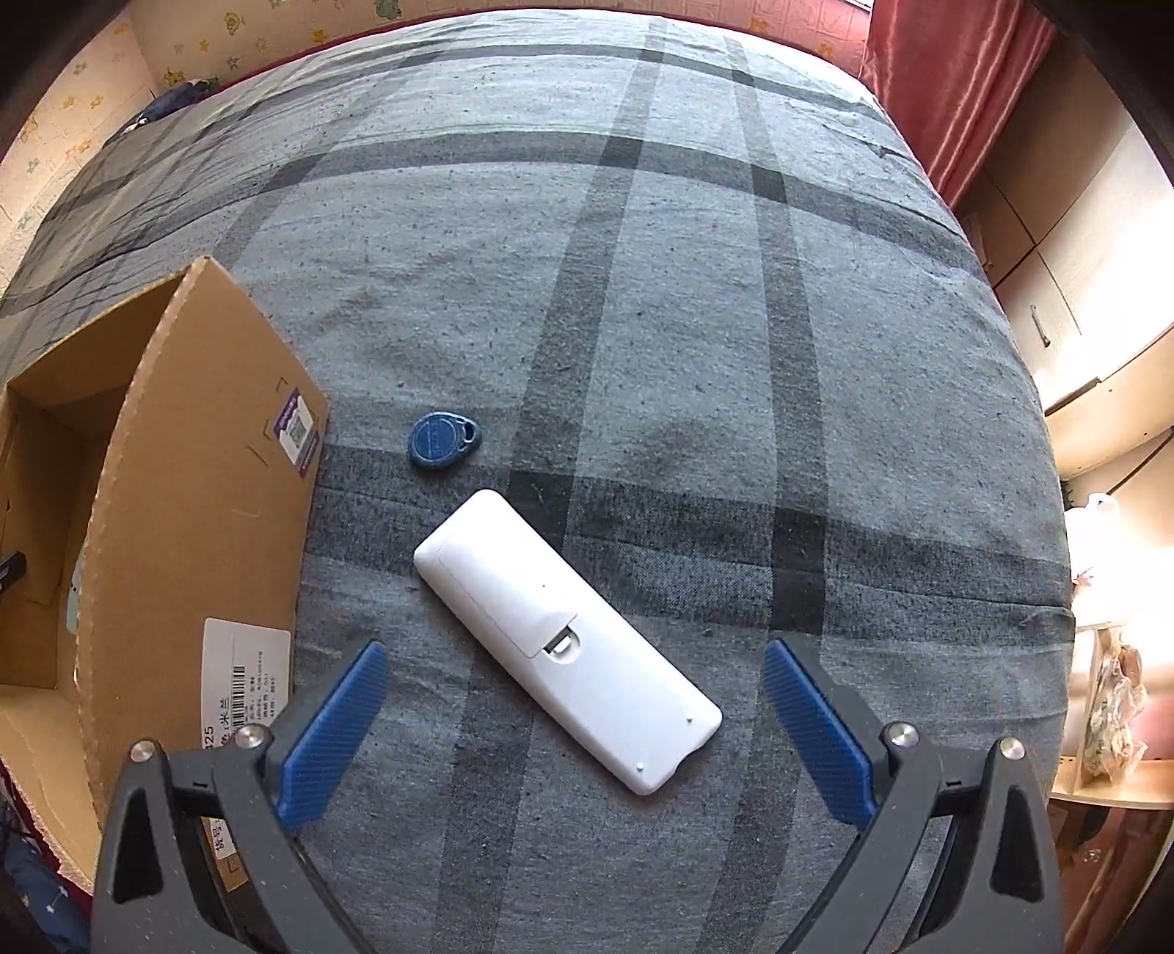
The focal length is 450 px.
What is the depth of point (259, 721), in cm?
13.1
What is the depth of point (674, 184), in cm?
25.6
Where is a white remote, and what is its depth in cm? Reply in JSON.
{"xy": [625, 704], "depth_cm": 15.5}
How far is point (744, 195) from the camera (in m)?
0.255
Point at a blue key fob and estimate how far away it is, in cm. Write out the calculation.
Pixel: (442, 439)
Opposite edges: (409, 455), (473, 421)
Size in pixels = √((473 - 409)² + (455 - 421)²) = 72 px
Physical size ≈ 3.2 cm
Depth = focal length · physical size / size in pixels = 450 · 3.2 / 72 = 20.0 cm
